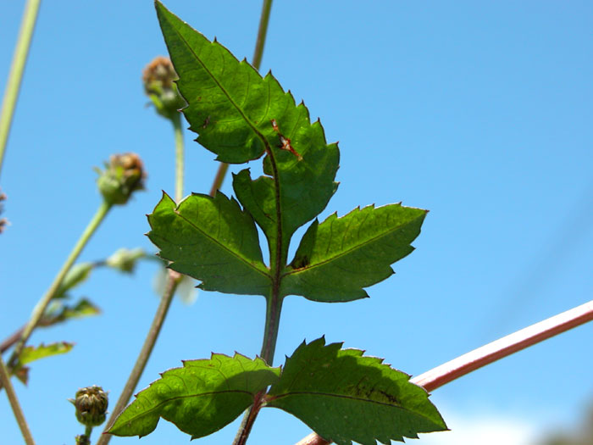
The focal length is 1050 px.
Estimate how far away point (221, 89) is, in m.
0.13
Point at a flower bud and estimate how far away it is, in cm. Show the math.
Position in the image: (163, 86)
Edge pixels: (154, 58), (172, 118)
Apparent size = √((172 − 154)² + (118 − 58)²) = 63 px
Actual size ≈ 1.7 cm
Depth = focal length × actual size ÷ apparent size = 1050 × 1.7 ÷ 63 = 28.3 cm
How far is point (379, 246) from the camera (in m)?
0.13
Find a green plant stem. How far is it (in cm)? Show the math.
Position in the image: (58, 280)
Edge pixels: (8, 365), (107, 203)
Apparent size = √((107 − 8)² + (365 − 203)²) = 190 px
Actual size ≈ 4.2 cm
Depth = focal length × actual size ÷ apparent size = 1050 × 4.2 ÷ 190 = 23.2 cm
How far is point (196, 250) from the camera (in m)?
0.13
